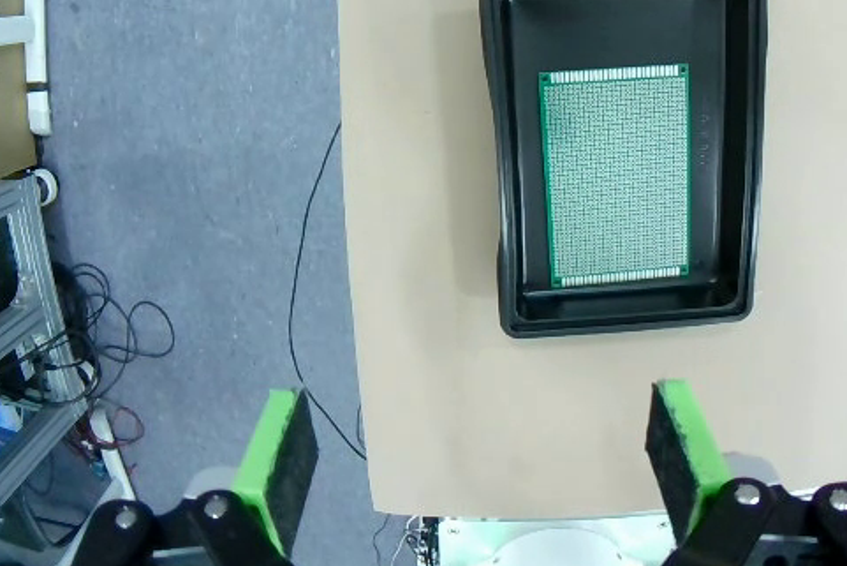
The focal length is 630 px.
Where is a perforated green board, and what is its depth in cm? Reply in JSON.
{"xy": [615, 122], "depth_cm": 32.4}
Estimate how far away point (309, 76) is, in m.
1.194
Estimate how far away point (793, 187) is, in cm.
33.7
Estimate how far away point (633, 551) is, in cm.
57.4
